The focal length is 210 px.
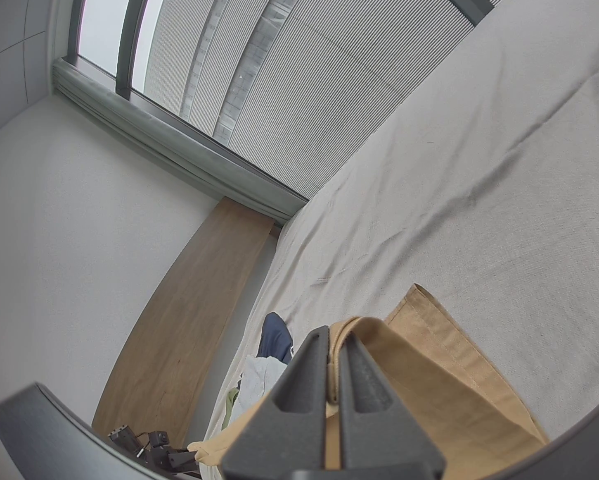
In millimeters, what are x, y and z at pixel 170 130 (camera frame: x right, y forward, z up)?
(-800, 1112, 634)

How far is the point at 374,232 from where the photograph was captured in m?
0.438

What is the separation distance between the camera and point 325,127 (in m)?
0.994

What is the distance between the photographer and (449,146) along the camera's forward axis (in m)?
0.326

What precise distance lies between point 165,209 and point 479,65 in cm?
159.8

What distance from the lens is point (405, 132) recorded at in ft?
1.780

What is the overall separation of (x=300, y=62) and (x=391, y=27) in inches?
17.25

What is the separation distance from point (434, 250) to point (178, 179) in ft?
5.139

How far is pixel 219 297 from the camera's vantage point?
3.585ft

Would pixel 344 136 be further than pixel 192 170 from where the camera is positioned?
No

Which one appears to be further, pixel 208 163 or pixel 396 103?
pixel 208 163

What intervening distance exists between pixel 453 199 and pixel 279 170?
3.693 ft

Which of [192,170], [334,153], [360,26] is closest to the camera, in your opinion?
[360,26]

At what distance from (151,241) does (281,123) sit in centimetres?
97.0

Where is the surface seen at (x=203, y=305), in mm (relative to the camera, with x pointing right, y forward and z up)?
(-486, 1042, -332)

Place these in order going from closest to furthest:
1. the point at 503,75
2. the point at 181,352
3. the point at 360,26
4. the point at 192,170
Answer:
the point at 503,75, the point at 360,26, the point at 181,352, the point at 192,170

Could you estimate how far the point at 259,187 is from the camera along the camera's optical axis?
129.3 cm

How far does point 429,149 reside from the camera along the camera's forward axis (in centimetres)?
38.6

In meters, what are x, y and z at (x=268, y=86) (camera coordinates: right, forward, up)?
(-0.180, 0.932, 0.768)

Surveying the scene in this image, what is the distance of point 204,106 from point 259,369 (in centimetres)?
136.5

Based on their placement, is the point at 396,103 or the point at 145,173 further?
the point at 145,173

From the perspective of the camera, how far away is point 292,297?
68.9 cm

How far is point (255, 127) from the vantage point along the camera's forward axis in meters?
1.118
